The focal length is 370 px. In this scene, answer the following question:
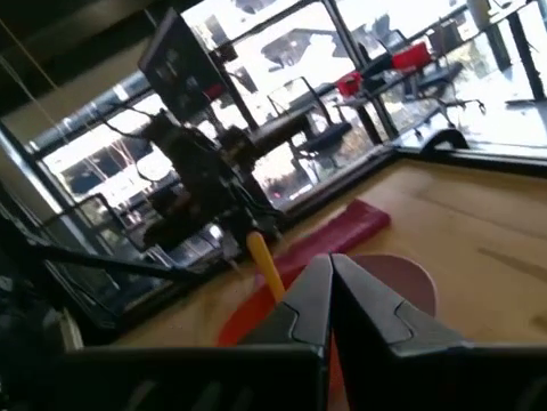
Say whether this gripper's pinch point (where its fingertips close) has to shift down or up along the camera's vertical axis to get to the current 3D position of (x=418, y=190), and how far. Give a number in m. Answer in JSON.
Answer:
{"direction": "up", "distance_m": 0.044}

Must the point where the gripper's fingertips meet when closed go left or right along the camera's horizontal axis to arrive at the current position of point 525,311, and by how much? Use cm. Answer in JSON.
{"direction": "right", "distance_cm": 19.3}

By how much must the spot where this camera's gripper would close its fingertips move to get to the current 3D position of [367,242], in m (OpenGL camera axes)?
(0.123, -0.037, -0.433)

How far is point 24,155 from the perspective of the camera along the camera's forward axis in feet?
11.427

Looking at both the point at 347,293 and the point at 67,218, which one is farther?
the point at 67,218

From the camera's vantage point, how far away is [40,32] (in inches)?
130.44

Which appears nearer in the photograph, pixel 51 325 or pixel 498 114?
pixel 51 325

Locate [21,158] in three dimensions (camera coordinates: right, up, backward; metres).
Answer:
(-2.262, 0.425, -3.447)

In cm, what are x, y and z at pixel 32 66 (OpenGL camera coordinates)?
(-212.6, 122.5, -338.4)

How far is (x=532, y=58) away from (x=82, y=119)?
159.19 inches

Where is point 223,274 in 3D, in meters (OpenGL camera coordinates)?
(-0.099, -0.140, -0.759)

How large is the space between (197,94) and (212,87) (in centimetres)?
10.5

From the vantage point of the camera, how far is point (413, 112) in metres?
4.005

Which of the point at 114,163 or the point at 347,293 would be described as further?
the point at 114,163

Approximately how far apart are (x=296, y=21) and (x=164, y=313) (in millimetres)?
3901

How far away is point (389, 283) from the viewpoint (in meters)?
0.402

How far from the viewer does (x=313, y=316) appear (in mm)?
68

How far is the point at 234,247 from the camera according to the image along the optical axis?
30.74 inches

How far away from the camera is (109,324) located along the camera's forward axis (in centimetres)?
78.5

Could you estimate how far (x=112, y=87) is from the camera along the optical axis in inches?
141.89

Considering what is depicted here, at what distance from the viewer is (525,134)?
2626 millimetres

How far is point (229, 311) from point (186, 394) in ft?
1.909

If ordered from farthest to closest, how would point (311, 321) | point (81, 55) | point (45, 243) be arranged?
point (81, 55), point (45, 243), point (311, 321)

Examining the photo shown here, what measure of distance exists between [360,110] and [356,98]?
0.137 m

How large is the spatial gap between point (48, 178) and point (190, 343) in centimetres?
356.7

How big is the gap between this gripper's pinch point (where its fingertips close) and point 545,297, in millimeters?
286

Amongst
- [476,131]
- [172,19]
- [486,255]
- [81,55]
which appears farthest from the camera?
[81,55]
